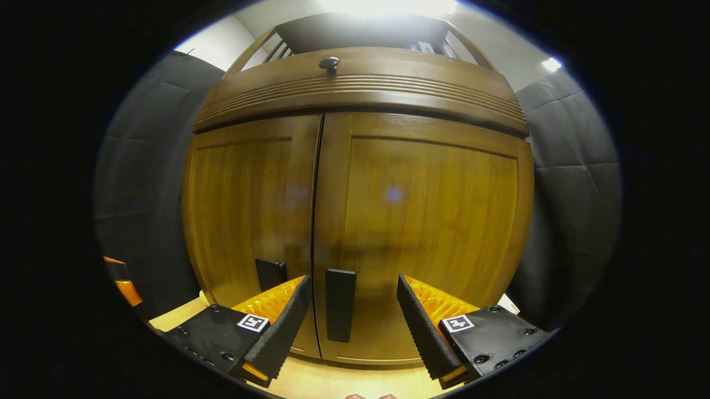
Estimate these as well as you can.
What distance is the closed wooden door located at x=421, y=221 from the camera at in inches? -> Looking through the camera, the closed wooden door located at x=421, y=221 is about 6.8 inches away.
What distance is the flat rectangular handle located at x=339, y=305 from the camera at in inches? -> Looking through the camera, the flat rectangular handle located at x=339, y=305 is about 6.5 inches away.
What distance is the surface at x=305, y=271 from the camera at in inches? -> Looking through the camera, the surface at x=305, y=271 is about 7.8 inches away.
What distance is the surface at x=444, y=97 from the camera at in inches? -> Looking through the camera, the surface at x=444, y=97 is about 6.1 inches away.
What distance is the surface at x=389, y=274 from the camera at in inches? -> Looking through the camera, the surface at x=389, y=274 is about 7.2 inches away.
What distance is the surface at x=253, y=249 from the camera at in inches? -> Looking through the camera, the surface at x=253, y=249 is about 8.0 inches away.
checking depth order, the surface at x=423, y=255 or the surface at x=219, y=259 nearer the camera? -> Between the surface at x=423, y=255 and the surface at x=219, y=259, the one more in the foreground is the surface at x=423, y=255.
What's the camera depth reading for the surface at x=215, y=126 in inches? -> The depth at the surface at x=215, y=126 is 7.7 inches.
